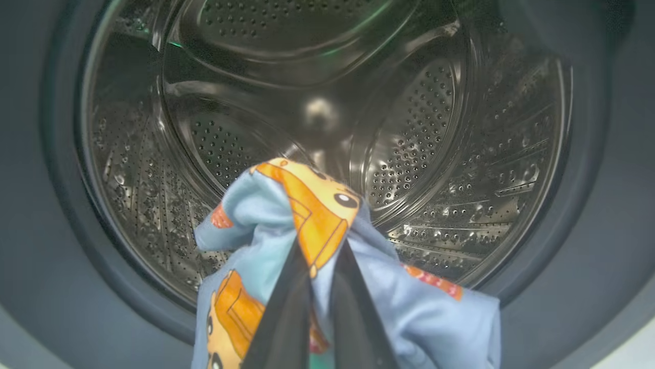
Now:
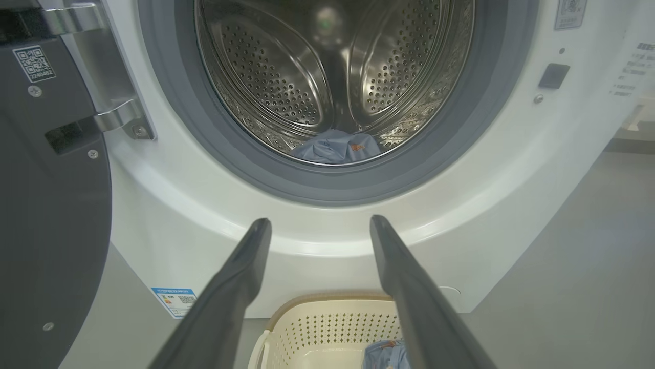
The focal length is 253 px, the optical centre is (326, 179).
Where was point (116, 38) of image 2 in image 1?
out of view
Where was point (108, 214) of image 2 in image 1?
out of view
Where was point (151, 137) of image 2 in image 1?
out of view
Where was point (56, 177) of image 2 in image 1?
out of view
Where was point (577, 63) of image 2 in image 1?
out of view
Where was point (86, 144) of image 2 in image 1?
out of view
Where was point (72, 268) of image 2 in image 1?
out of view
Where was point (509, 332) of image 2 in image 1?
out of view
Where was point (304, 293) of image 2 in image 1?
out of view
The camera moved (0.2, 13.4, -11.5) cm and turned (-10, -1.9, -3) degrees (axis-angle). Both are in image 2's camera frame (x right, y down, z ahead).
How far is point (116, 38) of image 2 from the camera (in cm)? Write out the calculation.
In image 1: out of view, so can't triangulate
Estimated depth ≈ 18.9 cm
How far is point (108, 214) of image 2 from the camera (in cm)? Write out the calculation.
In image 1: out of view, so can't triangulate
Estimated depth ≈ 21.4 cm
